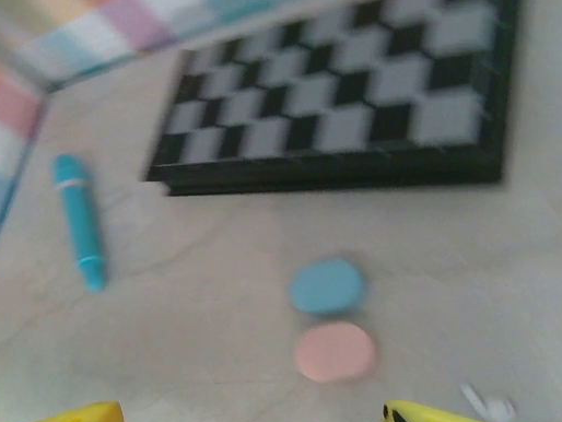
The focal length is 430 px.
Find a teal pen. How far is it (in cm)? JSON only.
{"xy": [79, 222], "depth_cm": 55.9}
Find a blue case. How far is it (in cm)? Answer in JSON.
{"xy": [327, 286], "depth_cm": 33.8}
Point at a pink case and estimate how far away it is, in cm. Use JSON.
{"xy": [336, 350], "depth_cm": 31.8}
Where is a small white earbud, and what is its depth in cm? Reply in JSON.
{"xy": [487, 403], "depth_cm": 27.5}
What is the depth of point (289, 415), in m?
0.347
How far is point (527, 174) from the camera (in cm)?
30.7
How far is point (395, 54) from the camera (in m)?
0.354
